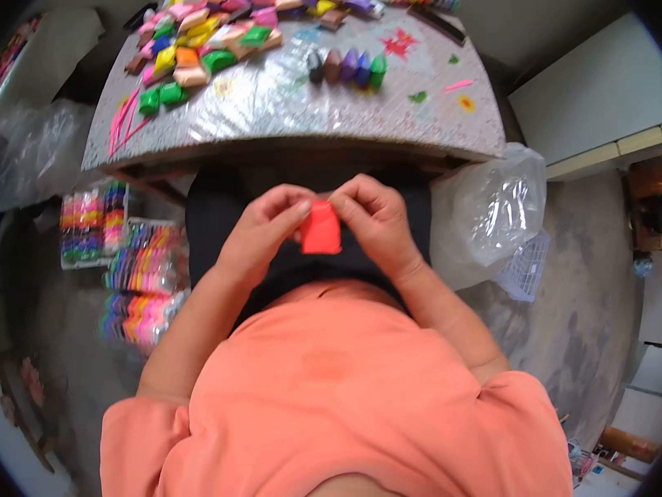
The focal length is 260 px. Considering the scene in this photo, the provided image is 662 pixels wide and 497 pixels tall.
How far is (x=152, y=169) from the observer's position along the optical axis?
51.3 cm

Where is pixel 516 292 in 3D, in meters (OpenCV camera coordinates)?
(1.080, 0.248, 1.178)

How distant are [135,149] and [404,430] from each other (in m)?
0.553

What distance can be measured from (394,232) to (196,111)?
38.8cm

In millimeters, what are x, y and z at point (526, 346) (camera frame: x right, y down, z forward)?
(1278, 629, 1211)

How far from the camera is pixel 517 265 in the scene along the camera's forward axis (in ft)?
4.019

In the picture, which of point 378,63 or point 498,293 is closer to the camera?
point 378,63

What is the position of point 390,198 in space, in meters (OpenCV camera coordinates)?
(0.064, -0.054, 0.266)

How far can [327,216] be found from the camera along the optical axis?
0.923 feet

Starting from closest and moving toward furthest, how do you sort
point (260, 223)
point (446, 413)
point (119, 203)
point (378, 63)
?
1. point (446, 413)
2. point (260, 223)
3. point (378, 63)
4. point (119, 203)

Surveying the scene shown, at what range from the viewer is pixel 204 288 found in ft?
0.810

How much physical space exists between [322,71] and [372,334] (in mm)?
432

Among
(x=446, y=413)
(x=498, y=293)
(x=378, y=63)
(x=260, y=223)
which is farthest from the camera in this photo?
(x=498, y=293)

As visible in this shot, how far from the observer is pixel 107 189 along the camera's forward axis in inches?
28.97

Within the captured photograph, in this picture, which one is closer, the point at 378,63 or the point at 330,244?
the point at 330,244

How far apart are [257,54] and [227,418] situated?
55.4 centimetres

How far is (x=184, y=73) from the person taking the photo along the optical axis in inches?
12.55

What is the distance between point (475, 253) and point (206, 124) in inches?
27.90

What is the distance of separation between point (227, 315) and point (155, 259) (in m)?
0.556

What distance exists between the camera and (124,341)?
505 mm

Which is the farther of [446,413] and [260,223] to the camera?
[260,223]

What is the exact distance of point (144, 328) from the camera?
497 mm

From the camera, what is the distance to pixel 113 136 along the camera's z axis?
328 mm
